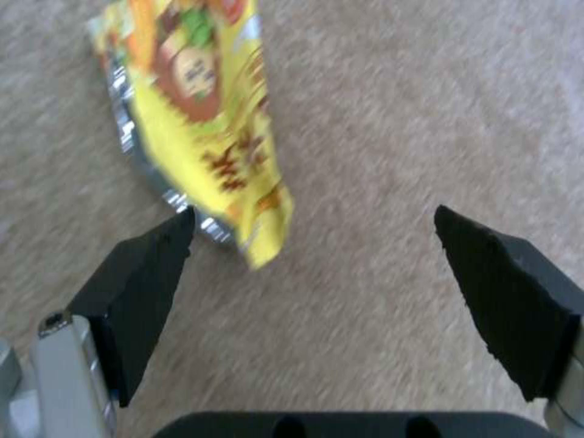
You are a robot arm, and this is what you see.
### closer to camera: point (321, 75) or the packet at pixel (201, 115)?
The packet at pixel (201, 115) is nearer the lens.

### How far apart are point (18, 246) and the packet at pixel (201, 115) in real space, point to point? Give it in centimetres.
Roughly 7.8 centimetres.

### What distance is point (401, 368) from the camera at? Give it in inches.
5.9 inches or so.

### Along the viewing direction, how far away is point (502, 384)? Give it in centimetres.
Roughly 16.6 centimetres.

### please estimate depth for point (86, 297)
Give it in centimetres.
Somewhere near 7.2 centimetres.

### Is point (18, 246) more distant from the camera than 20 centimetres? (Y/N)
N

